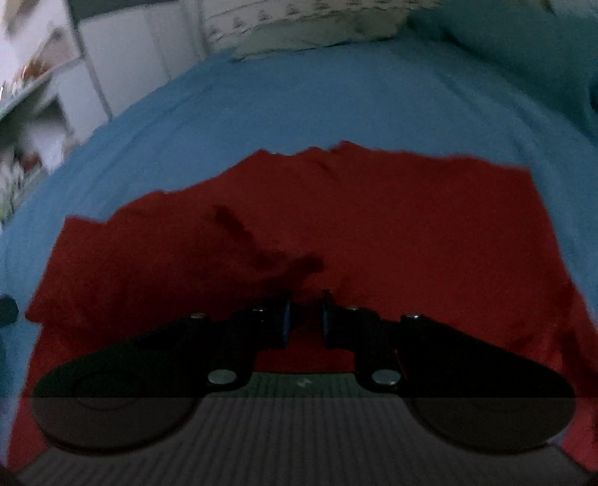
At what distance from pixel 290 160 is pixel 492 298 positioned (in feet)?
0.711

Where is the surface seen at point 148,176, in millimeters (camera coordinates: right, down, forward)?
(-211, -84, 331)

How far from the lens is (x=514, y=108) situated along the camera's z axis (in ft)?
0.918

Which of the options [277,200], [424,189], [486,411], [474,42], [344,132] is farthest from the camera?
[474,42]

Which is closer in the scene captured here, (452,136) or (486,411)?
(486,411)

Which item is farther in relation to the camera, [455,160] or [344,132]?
[344,132]

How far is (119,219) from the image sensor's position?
0.811ft

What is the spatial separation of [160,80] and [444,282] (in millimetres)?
1572

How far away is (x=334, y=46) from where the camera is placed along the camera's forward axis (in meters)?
0.806

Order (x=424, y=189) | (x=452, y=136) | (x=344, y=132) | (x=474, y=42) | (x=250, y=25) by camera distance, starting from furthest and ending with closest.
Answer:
(x=250, y=25) → (x=474, y=42) → (x=344, y=132) → (x=452, y=136) → (x=424, y=189)

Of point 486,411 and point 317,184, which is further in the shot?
point 317,184

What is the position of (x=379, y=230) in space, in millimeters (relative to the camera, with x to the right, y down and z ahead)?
(49, -5, 177)

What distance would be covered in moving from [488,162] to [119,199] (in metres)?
0.418

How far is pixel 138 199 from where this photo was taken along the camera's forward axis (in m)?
0.280

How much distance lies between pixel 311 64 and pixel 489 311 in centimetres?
71.8

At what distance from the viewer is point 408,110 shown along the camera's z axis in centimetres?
31.9

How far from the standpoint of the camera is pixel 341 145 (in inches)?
10.55

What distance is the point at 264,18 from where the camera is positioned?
1131 mm

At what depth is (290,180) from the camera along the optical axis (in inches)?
9.55

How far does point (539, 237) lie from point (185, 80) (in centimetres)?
112.2

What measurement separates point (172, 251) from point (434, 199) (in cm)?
19.4

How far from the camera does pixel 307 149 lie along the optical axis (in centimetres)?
28.0

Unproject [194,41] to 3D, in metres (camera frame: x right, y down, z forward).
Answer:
(-0.709, -1.276, 1.372)
